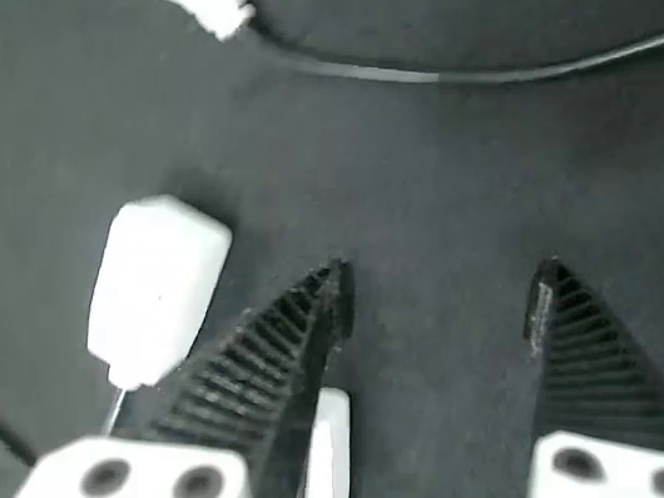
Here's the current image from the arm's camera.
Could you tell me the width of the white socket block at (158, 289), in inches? 1.3
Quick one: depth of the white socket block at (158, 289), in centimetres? 16.6
